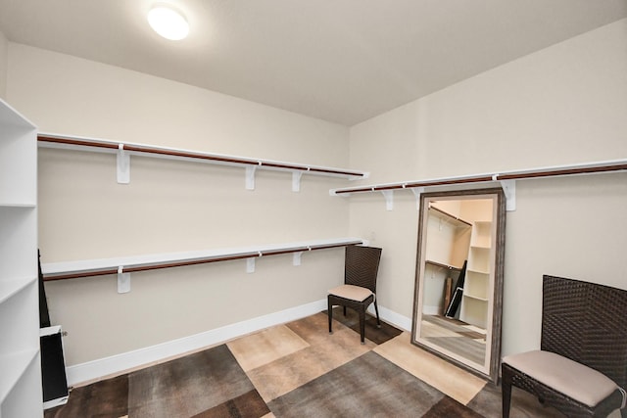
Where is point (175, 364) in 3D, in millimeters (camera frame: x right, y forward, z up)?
(-1149, 2076, -1301)

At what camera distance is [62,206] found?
183 cm

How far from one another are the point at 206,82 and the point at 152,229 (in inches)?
54.6

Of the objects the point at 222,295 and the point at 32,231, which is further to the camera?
the point at 222,295

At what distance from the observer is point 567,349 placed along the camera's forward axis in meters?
1.52

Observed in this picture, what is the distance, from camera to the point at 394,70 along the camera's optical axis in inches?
81.5

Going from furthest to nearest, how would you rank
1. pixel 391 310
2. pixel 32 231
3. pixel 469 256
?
pixel 391 310 > pixel 469 256 > pixel 32 231

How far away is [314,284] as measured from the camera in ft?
10.2

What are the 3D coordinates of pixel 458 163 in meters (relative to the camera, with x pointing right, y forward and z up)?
(1.33, 2.29, 0.42)

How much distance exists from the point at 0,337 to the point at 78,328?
2.23ft

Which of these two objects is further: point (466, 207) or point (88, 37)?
point (466, 207)

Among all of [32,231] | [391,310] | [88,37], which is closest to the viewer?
[32,231]

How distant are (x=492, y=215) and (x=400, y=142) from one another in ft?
3.94

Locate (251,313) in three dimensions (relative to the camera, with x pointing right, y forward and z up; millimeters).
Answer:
(-656, 2623, -1106)

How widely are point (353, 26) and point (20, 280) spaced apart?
2.38 meters

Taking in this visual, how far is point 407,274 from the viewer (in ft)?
8.81

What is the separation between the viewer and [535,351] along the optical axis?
1.59 meters

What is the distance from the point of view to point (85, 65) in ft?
6.21

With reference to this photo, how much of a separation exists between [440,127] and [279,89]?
5.22 ft

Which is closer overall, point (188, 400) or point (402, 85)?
point (188, 400)

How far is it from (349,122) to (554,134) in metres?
2.02

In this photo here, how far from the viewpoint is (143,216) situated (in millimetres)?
2096

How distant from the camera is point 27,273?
1.35m
